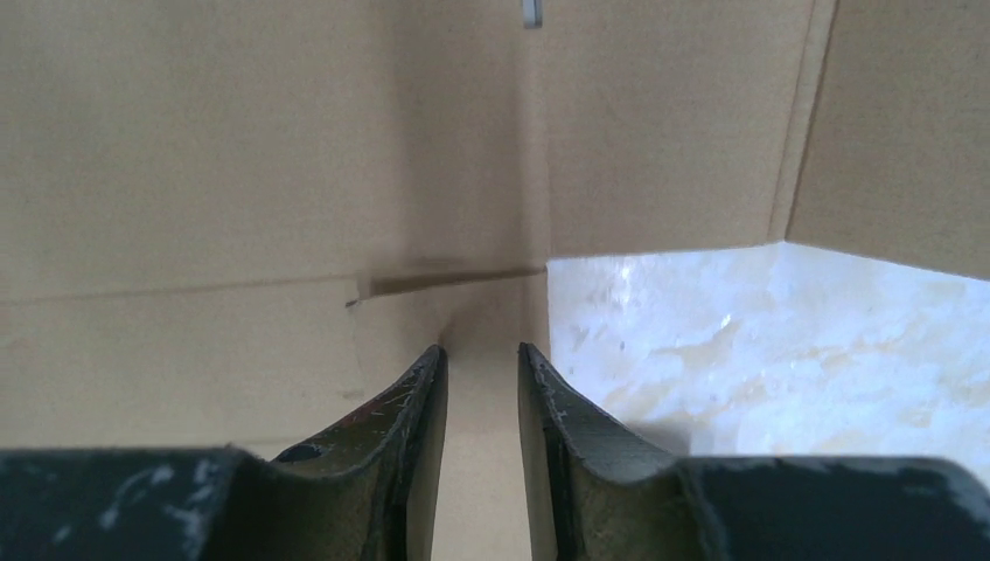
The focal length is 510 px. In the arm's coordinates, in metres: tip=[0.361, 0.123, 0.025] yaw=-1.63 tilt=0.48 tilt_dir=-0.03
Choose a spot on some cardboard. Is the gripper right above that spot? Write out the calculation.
Cardboard: pixel (234, 175)
Spot straight below the gripper: (482, 340)
Gap right in the picture ≈ -0.067 m
Gap up in the picture ≈ 0.050 m
Picture right, in the arm's axes = (cos(yaw), sin(yaw)) = (cos(-1.63), sin(-1.63)) = (-0.059, -0.998)
Picture up, in the arm's axes = (-sin(yaw), cos(yaw)) = (0.998, -0.059)
Move = gap right × picture right + gap up × picture up = -0.067 × (-0.059, -0.998) + 0.050 × (0.998, -0.059) = (0.054, 0.064) m
New position = tip + move = (0.361, 0.123) + (0.054, 0.064) = (0.415, 0.187) m
Distance to move = √(0.054² + 0.064²) = 0.084 m
Lined up (within 0.02 m)? 0.084 ≥ 0.02, so no
